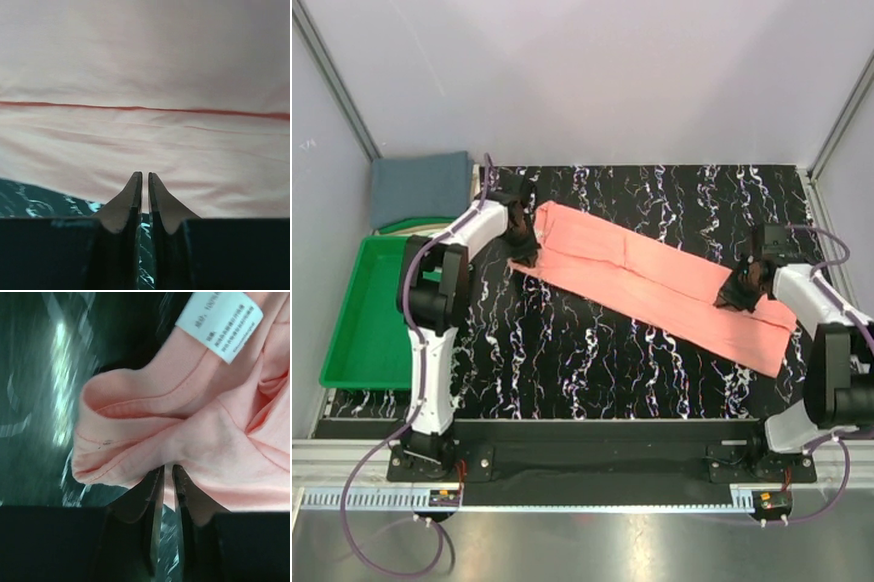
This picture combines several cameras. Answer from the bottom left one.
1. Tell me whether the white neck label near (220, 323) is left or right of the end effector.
Right.
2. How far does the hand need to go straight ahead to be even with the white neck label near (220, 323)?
Around 2 cm.
